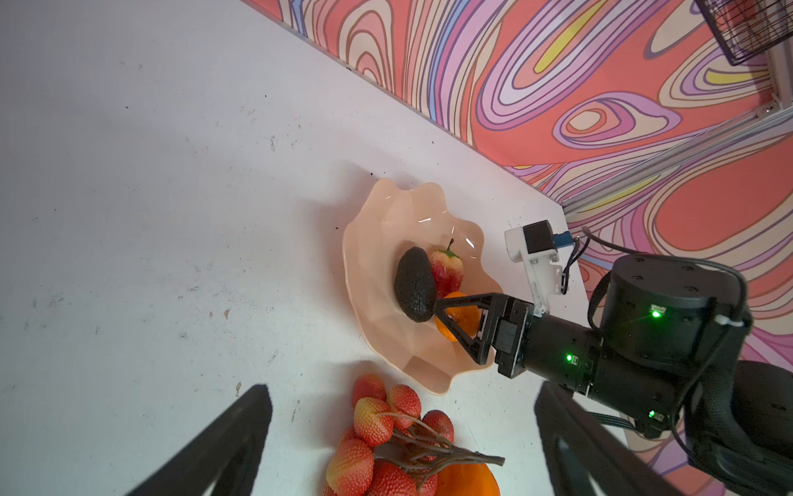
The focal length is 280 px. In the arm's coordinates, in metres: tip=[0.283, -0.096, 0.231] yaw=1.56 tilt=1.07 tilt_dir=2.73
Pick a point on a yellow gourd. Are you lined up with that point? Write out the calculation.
Yellow gourd: at (461, 479)
Where the gripper would land, going straight down: (255, 402)
Error right in the picture ≈ 0.198 m
Error up in the picture ≈ -0.068 m
Picture right, in the arm's axes = (cos(yaw), sin(yaw)) = (cos(1.56), sin(1.56)) = (0.011, 1.000)
Picture up, in the arm's axes = (-sin(yaw), cos(yaw)) = (-1.000, 0.011)
Move = error right × picture right + error up × picture up = 0.198 × (0.011, 1.000) + (-0.068) × (-1.000, 0.011) = (0.070, 0.197) m
New position = tip + move = (0.283, -0.096) + (0.070, 0.197) = (0.353, 0.101) m
Distance to move = √(0.070² + 0.197²) = 0.209 m
Lined up (within 0.02 m)? 0.209 ≥ 0.02, so no
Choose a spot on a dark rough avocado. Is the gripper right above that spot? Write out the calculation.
Dark rough avocado: at (414, 281)
Where the gripper would land, going straight down: (255, 402)
Error right in the picture ≈ 0.145 m
Error up in the picture ≈ 0.121 m
Picture right, in the arm's axes = (cos(yaw), sin(yaw)) = (cos(1.56), sin(1.56)) = (0.011, 1.000)
Picture up, in the arm's axes = (-sin(yaw), cos(yaw)) = (-1.000, 0.011)
Move = error right × picture right + error up × picture up = 0.145 × (0.011, 1.000) + 0.121 × (-1.000, 0.011) = (-0.119, 0.146) m
New position = tip + move = (0.283, -0.096) + (-0.119, 0.146) = (0.164, 0.050) m
Distance to move = √((-0.119)² + 0.146²) = 0.188 m
Lined up (within 0.02 m)? 0.188 ≥ 0.02, so no
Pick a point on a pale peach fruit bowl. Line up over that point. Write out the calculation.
Pale peach fruit bowl: at (403, 219)
Where the gripper would land, going straight down: (255, 402)
Error right in the picture ≈ 0.143 m
Error up in the picture ≈ 0.213 m
Picture right, in the arm's axes = (cos(yaw), sin(yaw)) = (cos(1.56), sin(1.56)) = (0.011, 1.000)
Picture up, in the arm's axes = (-sin(yaw), cos(yaw)) = (-1.000, 0.011)
Move = error right × picture right + error up × picture up = 0.143 × (0.011, 1.000) + 0.213 × (-1.000, 0.011) = (-0.211, 0.145) m
New position = tip + move = (0.283, -0.096) + (-0.211, 0.145) = (0.072, 0.049) m
Distance to move = √((-0.211)² + 0.145²) = 0.256 m
Lined up already (within 0.02 m)? 0.256 ≥ 0.02, so no
